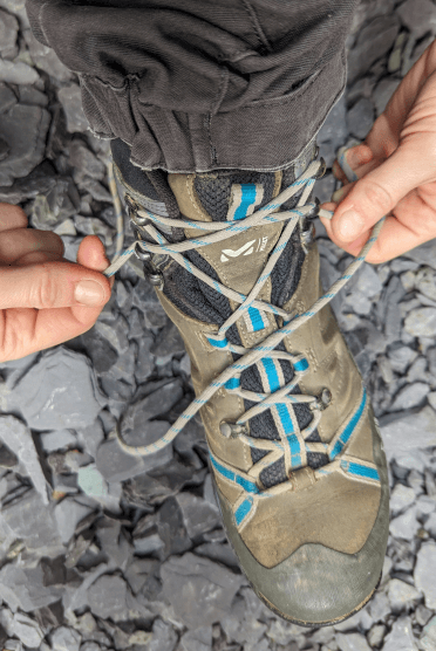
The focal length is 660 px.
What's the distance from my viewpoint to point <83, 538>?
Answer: 46.2 centimeters
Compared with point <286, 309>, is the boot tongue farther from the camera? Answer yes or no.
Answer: No
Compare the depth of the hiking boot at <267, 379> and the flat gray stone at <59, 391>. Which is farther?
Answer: The flat gray stone
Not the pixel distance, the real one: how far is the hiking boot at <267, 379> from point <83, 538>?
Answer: 18.8 centimeters
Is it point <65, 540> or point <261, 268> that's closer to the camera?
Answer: Point <261, 268>
